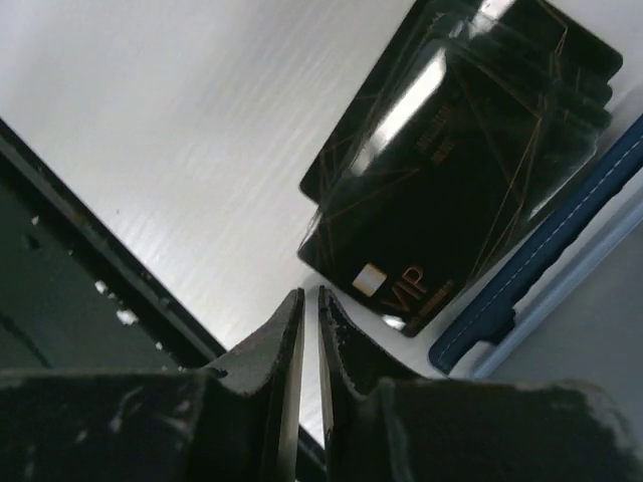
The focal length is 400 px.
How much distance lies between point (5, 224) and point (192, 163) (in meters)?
0.11

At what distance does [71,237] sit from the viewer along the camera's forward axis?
182 millimetres

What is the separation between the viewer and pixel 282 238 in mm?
152

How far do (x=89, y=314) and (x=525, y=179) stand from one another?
19.5 centimetres

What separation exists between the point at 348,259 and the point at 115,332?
0.12 metres

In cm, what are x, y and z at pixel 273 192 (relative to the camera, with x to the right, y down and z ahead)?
(-1.8, -2.0, 14.8)

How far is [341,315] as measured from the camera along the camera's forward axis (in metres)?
0.11

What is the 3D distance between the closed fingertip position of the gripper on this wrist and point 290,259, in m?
0.02

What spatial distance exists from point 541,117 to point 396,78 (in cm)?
4.5

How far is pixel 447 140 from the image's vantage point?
0.12 metres

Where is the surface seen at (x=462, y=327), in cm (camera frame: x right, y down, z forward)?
(4.6, 2.7, 12.8)

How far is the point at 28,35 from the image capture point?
162 mm

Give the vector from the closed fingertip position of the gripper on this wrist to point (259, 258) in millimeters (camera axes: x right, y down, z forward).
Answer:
(-21, -14, 8)

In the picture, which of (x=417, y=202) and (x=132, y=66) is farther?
(x=132, y=66)

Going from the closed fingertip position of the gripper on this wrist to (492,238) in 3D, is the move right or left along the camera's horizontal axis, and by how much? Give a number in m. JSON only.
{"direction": "right", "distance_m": 0.058}

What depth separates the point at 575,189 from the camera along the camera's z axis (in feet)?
0.37

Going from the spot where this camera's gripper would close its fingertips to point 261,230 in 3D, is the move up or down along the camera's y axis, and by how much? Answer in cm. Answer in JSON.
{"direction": "up", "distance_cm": 2.6}

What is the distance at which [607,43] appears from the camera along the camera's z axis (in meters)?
0.11

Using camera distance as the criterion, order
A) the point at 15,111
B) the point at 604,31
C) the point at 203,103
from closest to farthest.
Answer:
the point at 604,31
the point at 203,103
the point at 15,111

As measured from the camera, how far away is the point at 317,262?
0.467 feet

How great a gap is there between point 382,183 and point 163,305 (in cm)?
11.3

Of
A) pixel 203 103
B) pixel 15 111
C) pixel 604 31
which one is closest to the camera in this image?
pixel 604 31

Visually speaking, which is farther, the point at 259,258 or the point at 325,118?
the point at 259,258

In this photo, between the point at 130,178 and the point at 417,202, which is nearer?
the point at 417,202

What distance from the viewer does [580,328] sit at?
0.392 ft

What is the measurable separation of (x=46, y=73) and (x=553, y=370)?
225 millimetres

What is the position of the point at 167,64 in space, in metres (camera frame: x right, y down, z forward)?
(-0.058, -0.068, 0.148)
